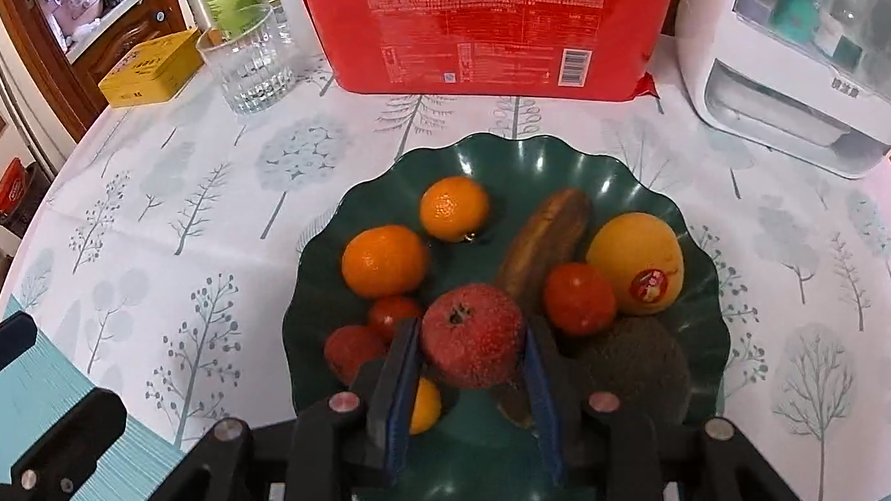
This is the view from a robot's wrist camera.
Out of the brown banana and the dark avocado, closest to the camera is the dark avocado.
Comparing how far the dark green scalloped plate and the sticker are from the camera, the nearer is the sticker.
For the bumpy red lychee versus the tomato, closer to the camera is the bumpy red lychee.
